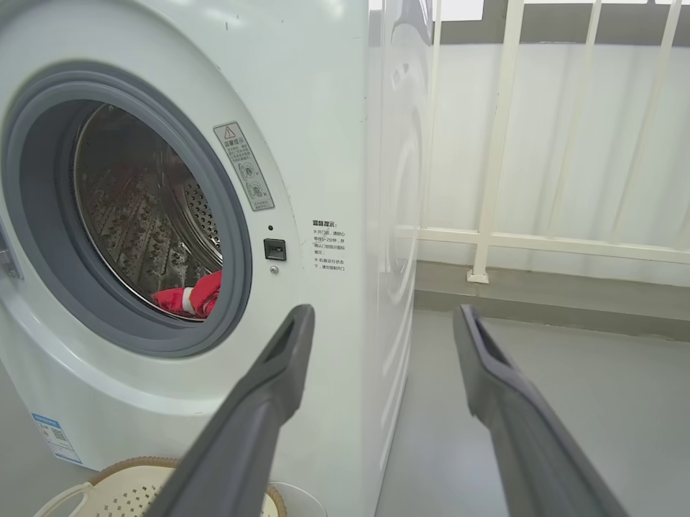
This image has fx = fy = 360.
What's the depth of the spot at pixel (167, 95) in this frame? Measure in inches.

12.6 in

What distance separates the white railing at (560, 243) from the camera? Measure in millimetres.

990 mm

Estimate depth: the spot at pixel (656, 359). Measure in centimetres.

84.0 cm

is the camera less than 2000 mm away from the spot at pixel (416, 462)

yes

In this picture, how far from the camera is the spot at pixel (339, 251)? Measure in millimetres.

307 mm

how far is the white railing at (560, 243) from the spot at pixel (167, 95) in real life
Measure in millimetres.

1047 mm

